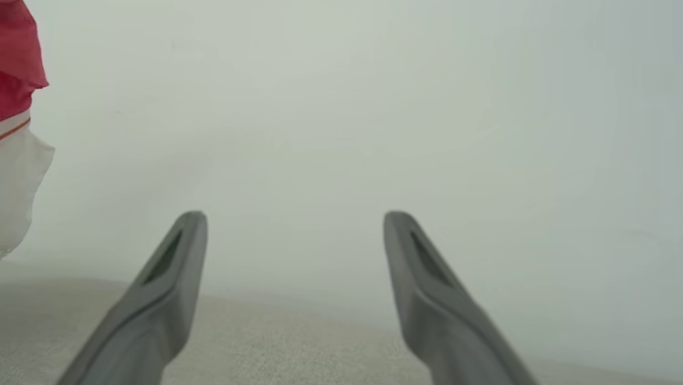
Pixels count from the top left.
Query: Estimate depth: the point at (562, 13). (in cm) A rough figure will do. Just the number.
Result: 46
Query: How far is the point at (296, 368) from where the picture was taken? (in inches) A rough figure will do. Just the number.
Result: 13
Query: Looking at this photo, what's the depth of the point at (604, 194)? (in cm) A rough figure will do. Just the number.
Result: 50
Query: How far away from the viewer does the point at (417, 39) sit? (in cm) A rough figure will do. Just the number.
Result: 50
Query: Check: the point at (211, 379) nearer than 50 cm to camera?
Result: Yes.
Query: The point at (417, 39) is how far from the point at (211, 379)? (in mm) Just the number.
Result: 396
